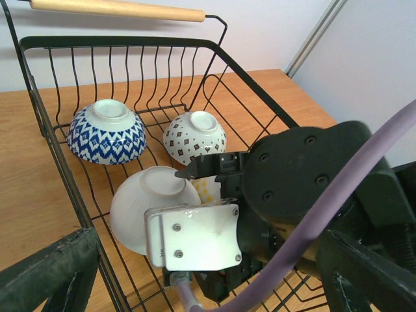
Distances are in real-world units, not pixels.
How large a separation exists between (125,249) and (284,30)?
2.282 ft

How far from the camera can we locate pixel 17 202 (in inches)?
12.60

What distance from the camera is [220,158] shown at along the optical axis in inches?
9.56

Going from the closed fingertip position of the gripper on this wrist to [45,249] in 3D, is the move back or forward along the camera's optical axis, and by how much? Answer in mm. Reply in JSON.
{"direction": "back", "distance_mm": 23}

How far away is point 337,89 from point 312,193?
0.811 meters

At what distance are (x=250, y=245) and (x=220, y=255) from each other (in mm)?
25

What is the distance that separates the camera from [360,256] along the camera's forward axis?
0.070m

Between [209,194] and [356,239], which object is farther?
[209,194]

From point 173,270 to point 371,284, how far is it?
145 mm

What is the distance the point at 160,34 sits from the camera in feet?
1.659

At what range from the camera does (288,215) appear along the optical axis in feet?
0.380

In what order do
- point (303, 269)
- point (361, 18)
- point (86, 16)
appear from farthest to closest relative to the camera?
point (361, 18) > point (86, 16) > point (303, 269)

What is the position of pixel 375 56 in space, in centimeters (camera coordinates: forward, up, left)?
(70.4, 27.1, -47.3)

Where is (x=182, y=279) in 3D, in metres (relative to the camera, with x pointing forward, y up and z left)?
(0.179, -0.089, 0.016)

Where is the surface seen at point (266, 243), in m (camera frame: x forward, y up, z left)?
(0.191, -0.068, -0.046)

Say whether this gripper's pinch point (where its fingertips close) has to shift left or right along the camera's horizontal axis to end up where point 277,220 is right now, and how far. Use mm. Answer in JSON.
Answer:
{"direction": "right", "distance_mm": 33}

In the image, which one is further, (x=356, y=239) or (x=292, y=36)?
(x=292, y=36)

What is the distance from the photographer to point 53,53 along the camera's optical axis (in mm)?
425

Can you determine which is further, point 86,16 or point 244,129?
point 244,129

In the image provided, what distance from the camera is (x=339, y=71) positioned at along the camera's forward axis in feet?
2.571

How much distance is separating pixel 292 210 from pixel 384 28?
79.6cm

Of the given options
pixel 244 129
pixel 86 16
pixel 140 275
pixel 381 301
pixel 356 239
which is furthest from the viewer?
pixel 244 129

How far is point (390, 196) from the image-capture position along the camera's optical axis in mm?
113

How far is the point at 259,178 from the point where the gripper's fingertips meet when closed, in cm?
5.6

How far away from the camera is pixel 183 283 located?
0.175m

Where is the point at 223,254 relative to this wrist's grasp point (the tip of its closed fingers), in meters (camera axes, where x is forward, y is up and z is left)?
(0.105, -0.046, -0.013)

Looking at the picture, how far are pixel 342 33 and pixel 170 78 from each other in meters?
0.543
